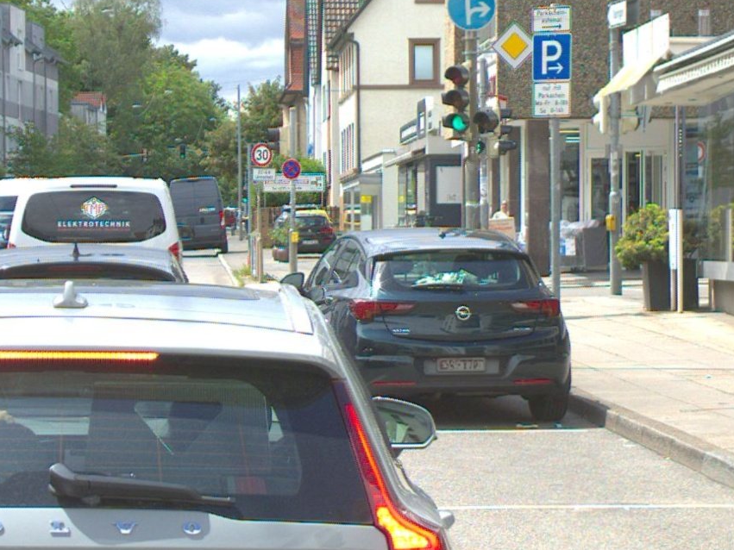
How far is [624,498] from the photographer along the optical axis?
673 inches

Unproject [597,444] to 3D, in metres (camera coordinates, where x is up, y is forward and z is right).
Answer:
(-1.18, 20.76, 1.60)

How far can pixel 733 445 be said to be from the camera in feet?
62.8

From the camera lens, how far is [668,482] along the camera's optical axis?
714 inches

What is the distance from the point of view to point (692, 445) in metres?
19.6

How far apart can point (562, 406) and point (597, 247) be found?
33194mm

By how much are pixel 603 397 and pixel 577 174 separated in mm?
35735

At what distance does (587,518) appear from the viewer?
53.1 feet

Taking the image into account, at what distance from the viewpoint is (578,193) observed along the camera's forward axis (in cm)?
5418

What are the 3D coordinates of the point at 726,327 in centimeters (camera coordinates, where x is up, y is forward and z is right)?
(-56, 3218, 387)

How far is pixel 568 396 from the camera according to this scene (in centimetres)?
2219

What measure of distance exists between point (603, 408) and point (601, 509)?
653 centimetres

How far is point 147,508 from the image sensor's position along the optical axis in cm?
731

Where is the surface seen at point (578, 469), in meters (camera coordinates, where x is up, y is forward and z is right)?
(-1.22, 18.73, 1.33)

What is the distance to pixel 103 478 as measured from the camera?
7413mm
